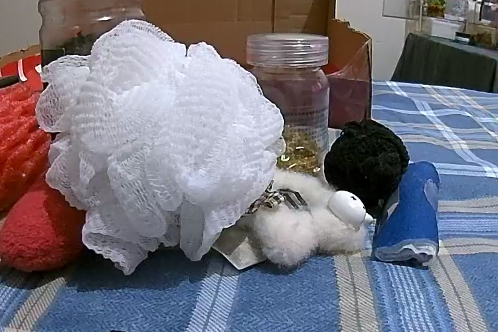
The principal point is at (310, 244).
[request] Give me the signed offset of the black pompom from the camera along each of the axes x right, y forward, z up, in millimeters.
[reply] 24, 171, 25
